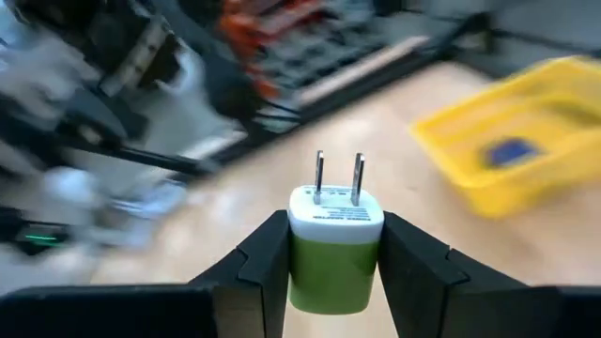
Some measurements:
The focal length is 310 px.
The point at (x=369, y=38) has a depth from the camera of 1996 millimeters.
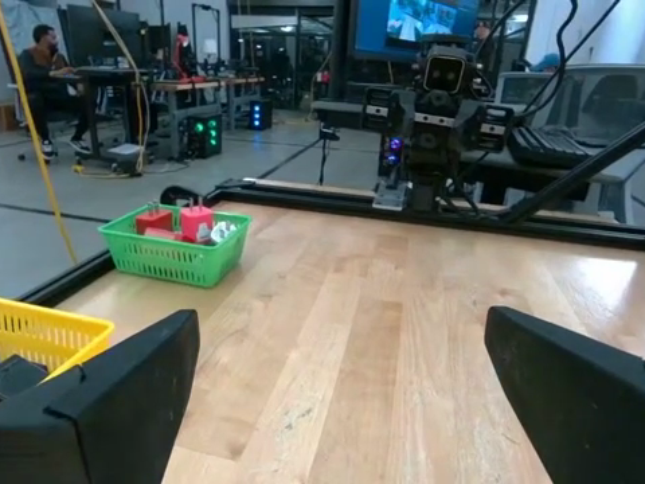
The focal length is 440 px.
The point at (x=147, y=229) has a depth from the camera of 531 millimeters.
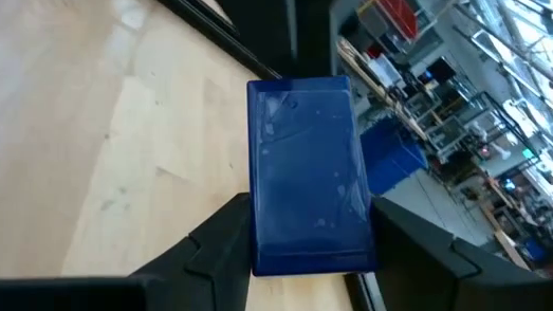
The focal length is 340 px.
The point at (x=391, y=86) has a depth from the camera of 2739 millimeters.
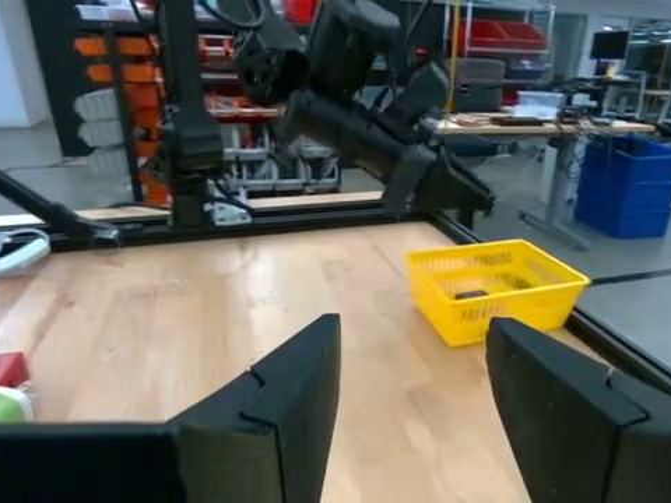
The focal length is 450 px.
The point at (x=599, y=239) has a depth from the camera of 2879 millimeters.
